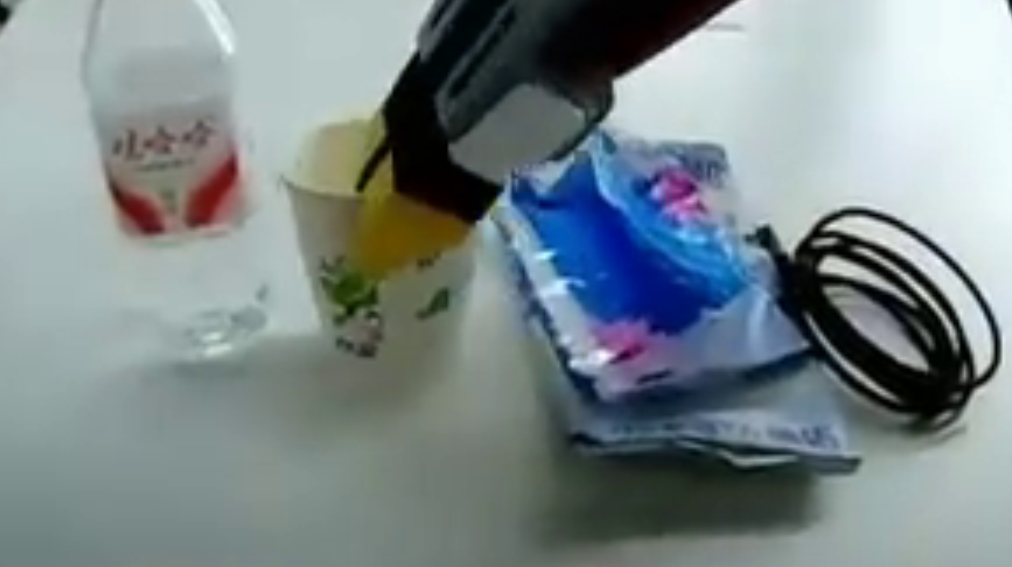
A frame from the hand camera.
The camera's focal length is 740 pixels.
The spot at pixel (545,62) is 14.4 cm above the table.
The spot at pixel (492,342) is 0.0 cm above the table.
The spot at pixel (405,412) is 0.0 cm above the table.
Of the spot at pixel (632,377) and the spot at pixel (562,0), the spot at pixel (562,0) is higher.
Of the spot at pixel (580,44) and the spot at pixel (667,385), the spot at pixel (580,44) is higher.
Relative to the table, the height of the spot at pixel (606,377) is 2.0 cm.
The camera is 20.2 cm above the table.
